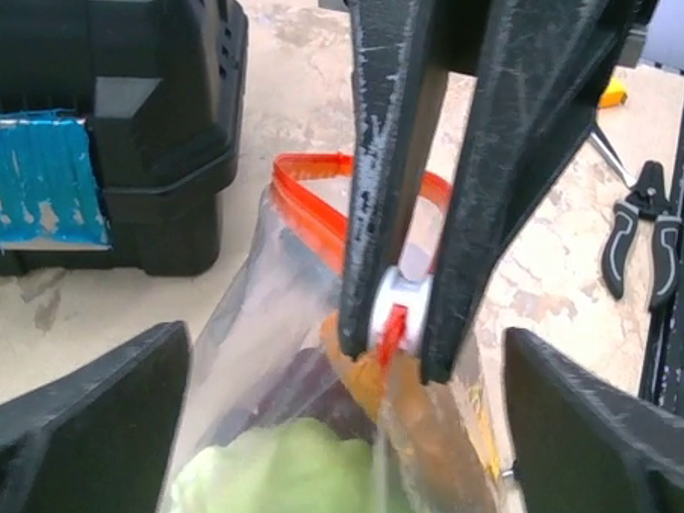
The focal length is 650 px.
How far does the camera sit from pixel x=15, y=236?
The estimated depth of pixel x=15, y=236 from the camera is 14.9 inches.

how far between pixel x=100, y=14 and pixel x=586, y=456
distance from pixel x=100, y=14 to pixel x=586, y=456 is roughly 12.0 inches

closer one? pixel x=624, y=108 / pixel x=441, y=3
The nearer to the camera, of pixel x=624, y=108 and pixel x=441, y=3, is pixel x=441, y=3.

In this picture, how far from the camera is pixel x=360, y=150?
Along the camera's viewing axis, pixel x=360, y=150 is 4.3 inches out.

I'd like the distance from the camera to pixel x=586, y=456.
The depth at pixel x=586, y=456 is 3.6 inches.

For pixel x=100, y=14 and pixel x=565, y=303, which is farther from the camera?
Between pixel x=100, y=14 and pixel x=565, y=303, the object deeper in the scene is pixel x=565, y=303.

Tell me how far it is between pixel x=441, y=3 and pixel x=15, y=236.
The direct distance between pixel x=441, y=3 and pixel x=15, y=236 works out to 13.4 inches.

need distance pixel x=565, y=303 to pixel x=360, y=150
The actual distance between pixel x=565, y=303 and pixel x=360, y=150 is close to 15.7 inches.

